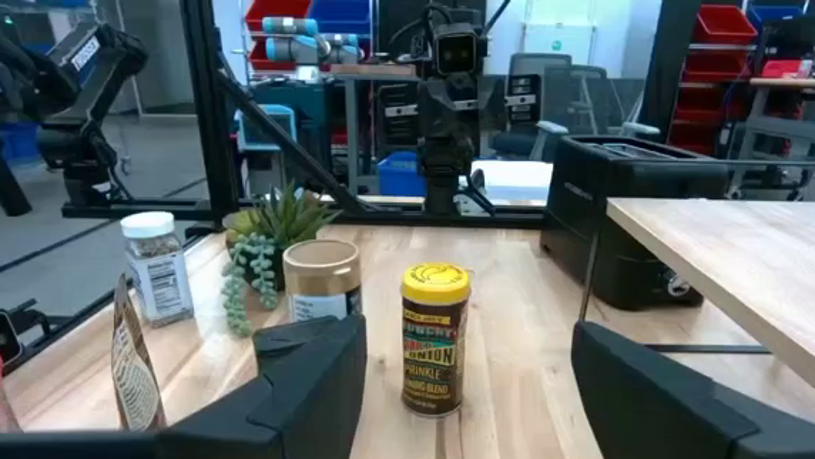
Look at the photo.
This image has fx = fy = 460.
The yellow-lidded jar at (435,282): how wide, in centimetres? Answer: 4.4 centimetres
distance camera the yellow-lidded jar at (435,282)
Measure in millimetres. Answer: 315 millimetres
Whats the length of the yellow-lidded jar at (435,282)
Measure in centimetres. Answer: 11.5 centimetres
